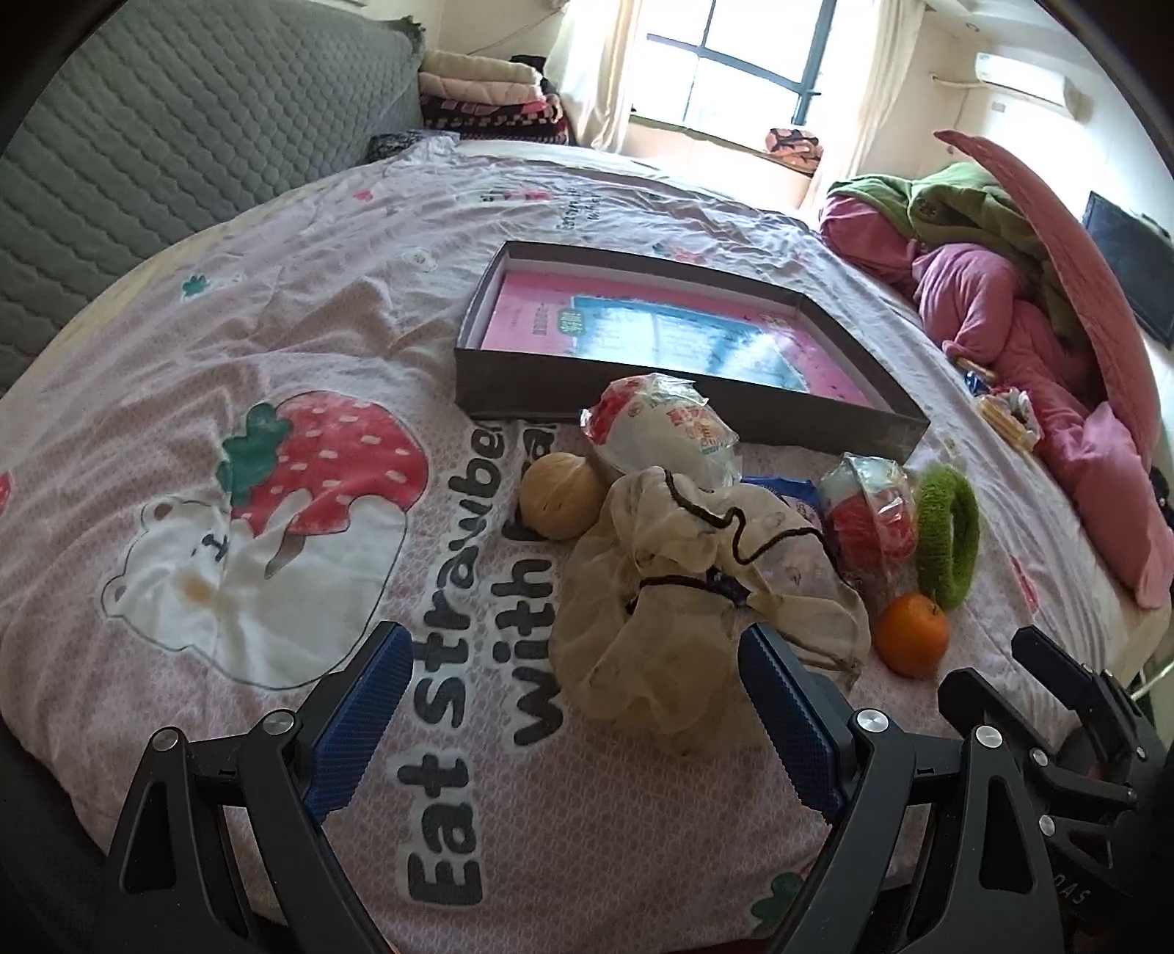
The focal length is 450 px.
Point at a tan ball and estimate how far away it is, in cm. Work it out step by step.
Pixel: (558, 495)
Opposite edges: (556, 541), (568, 452)
Size in the image = √((568 - 556)² + (541 - 452)²) = 90 px
True size ≈ 3.5 cm
Distance = focal length · true size / size in the image = 450 · 3.5 / 90 = 17.5 cm
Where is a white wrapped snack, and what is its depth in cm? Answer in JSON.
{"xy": [661, 433], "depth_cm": 15.8}
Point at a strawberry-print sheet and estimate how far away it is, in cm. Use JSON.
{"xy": [294, 470], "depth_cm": 17.4}
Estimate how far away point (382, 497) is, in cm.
17.2
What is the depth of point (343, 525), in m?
0.160
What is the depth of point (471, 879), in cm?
9.9
